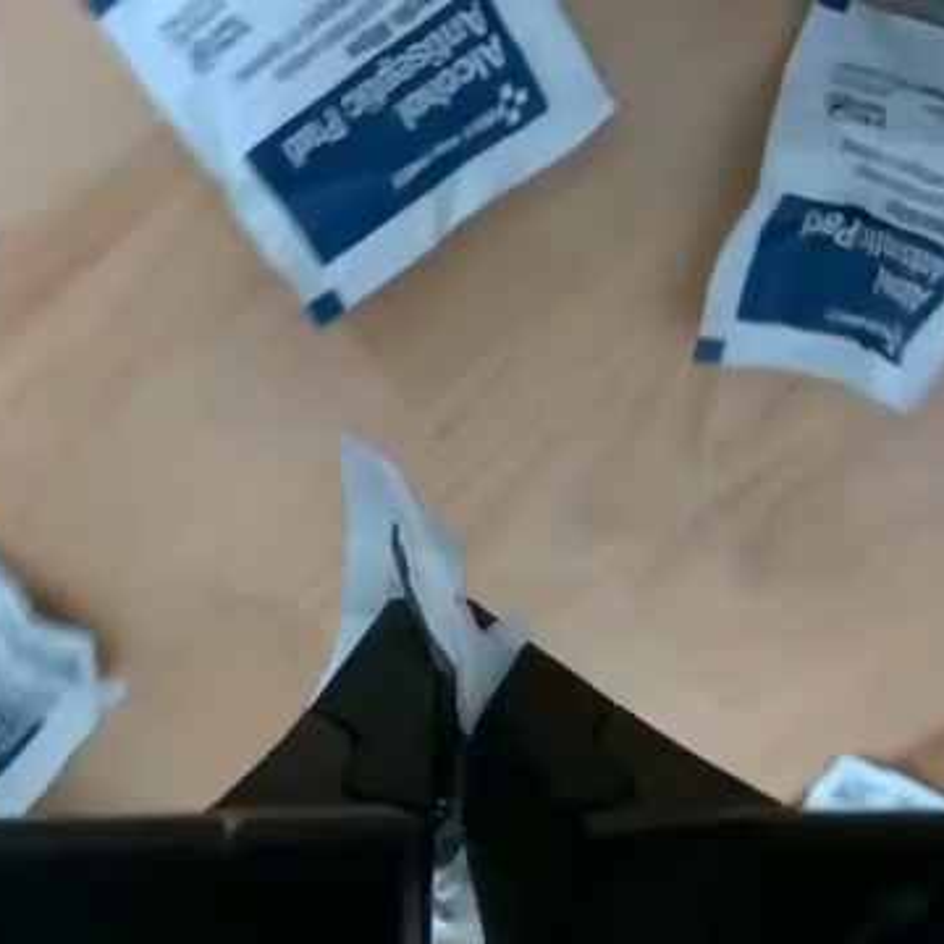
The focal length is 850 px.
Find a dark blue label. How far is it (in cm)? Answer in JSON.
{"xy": [441, 95], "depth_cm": 10.6}
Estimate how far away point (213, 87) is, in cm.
10.5
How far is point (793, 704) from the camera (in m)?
0.165
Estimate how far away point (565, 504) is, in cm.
13.9
